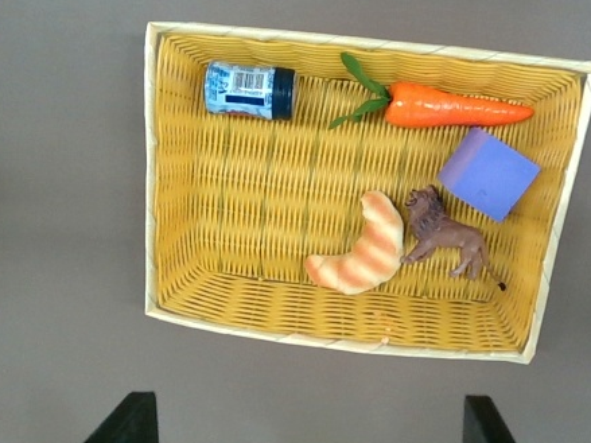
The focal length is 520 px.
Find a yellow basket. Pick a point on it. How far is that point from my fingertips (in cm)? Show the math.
Where the fingertips would meet: pixel (316, 407), depth ≈ 16.4 cm
Yellow basket: pixel (166, 229), depth ≈ 50.1 cm
Ahead = object depth − fingertip depth = 50.1 − 16.4 = 33.7 cm
Right of the fingertips ≈ -16.7 cm
Down from the fingertips ≈ -4.8 cm
Straight-line distance = √(ahead² + right² + down²) = √(33.7² + (-16.7)² + (-4.8)²) = 37.9 cm
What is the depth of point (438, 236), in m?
0.511
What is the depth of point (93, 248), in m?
0.559
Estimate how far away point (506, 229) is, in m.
0.531
